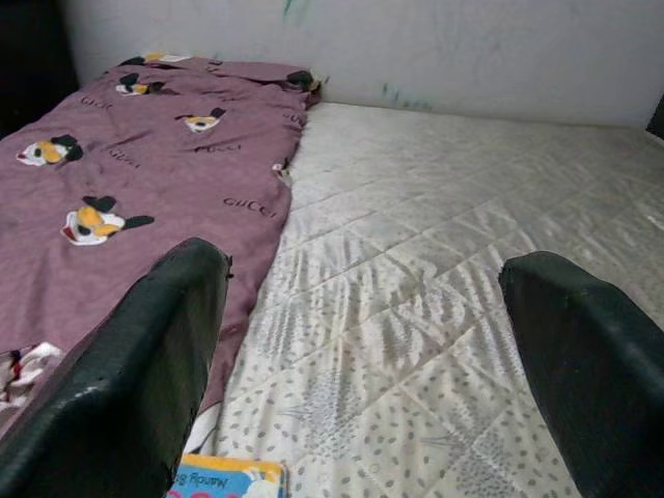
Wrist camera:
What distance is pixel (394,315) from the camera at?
575 mm.
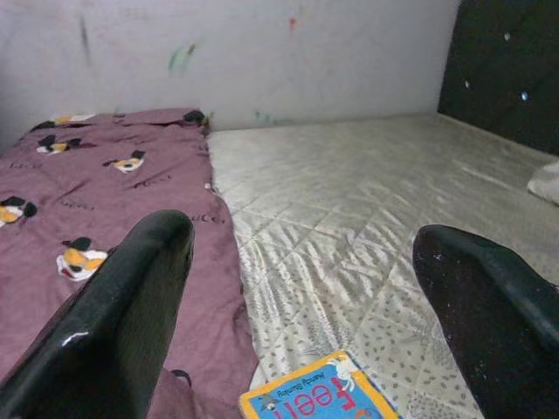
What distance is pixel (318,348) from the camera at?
504 mm.
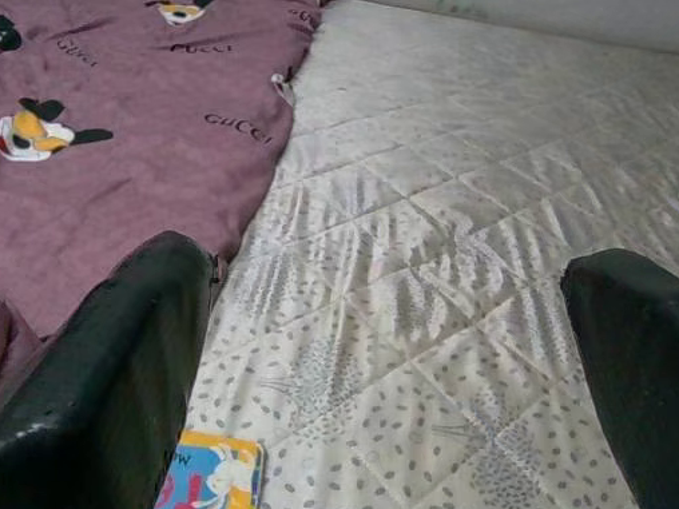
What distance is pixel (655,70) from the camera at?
1180 mm.
